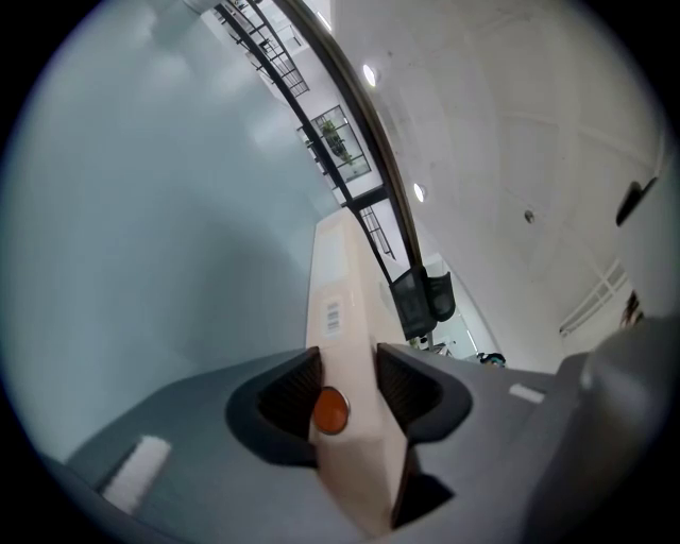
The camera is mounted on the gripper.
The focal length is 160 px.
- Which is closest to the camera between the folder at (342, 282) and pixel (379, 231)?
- The folder at (342, 282) is the nearer one.
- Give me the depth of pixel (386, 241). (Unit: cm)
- Depth: 475.4 cm.
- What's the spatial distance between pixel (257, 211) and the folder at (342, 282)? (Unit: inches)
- Roughly 4.1 in in a straight line.
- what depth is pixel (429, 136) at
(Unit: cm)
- 311.2 cm or so.
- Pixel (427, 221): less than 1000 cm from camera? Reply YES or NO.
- YES
